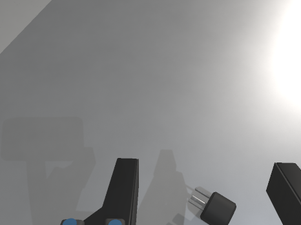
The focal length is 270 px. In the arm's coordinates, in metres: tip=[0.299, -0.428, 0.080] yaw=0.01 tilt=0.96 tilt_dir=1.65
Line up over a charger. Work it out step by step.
Charger: at (215, 209)
Spot straight below the gripper: (191, 212)
Error right in the picture ~ 0.020 m
Error up in the picture ~ -0.001 m
Picture right, in the arm's axes = (cos(yaw), sin(yaw)) = (cos(0.01), sin(0.01)) = (1.000, 0.010)
Picture up, in the arm's axes = (-sin(yaw), cos(yaw)) = (-0.010, 1.000)
Move = error right * picture right + error up * picture up = 0.020 * (1.000, 0.010) + (-0.001) * (-0.010, 1.000) = (0.020, -0.001) m
New position = tip + move = (0.299, -0.428) + (0.020, -0.001) = (0.319, -0.429) m
Distance to move = sqrt(0.020**2 + (-0.001)**2) = 0.02002 m
Lined up to begin with (within 0.02 m)? 0.02002 >= 0.02, so no
